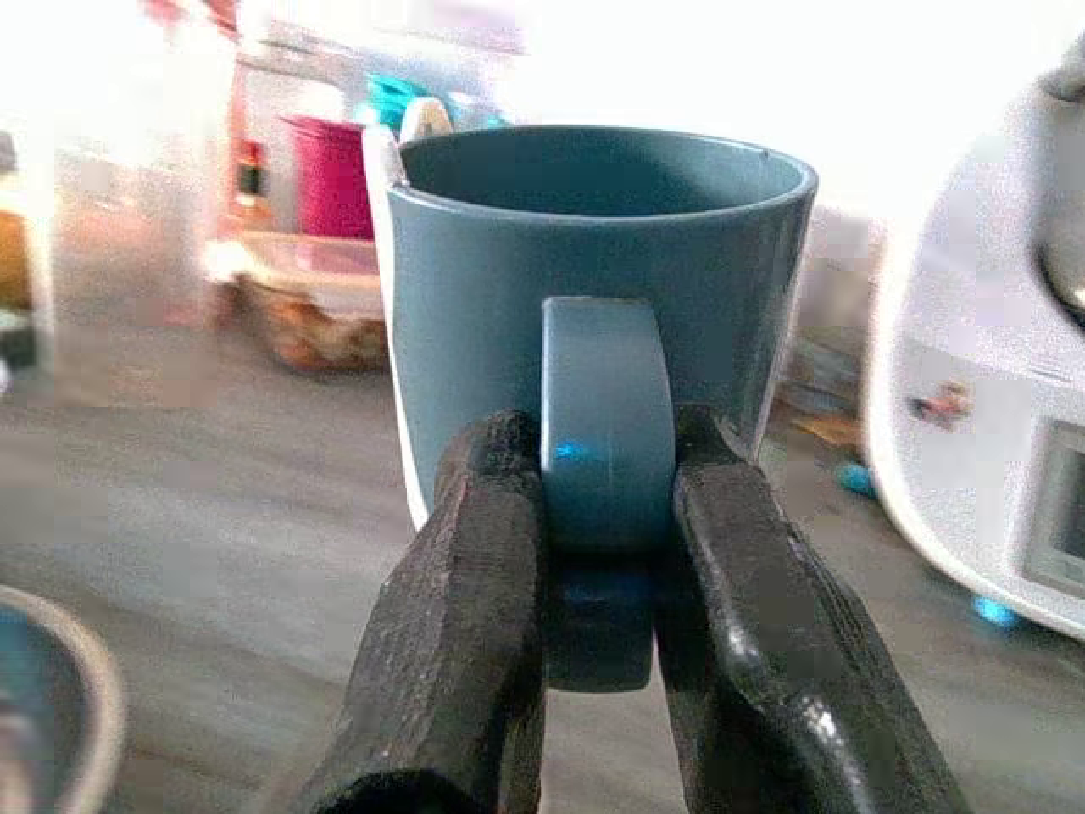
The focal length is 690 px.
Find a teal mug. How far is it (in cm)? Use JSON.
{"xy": [585, 278], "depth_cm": 9.2}
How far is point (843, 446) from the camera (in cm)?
50.0
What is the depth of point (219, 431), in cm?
36.4
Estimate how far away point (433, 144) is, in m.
0.145
